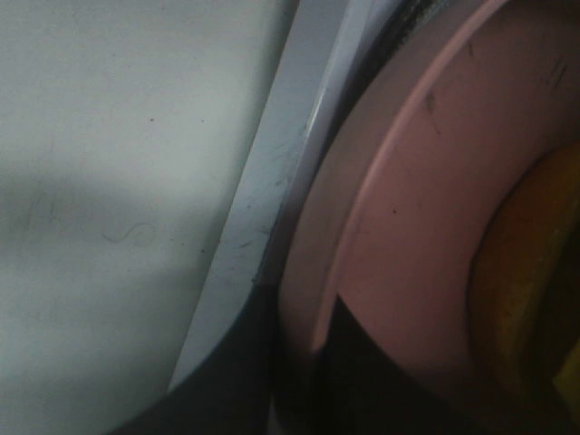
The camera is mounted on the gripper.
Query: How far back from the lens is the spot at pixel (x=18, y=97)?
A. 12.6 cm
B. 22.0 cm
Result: A
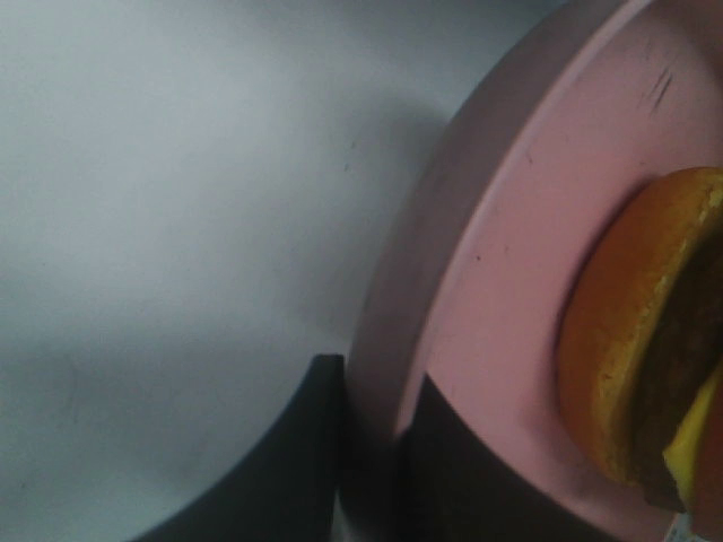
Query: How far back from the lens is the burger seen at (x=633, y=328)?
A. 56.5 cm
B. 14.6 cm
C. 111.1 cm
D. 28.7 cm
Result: B
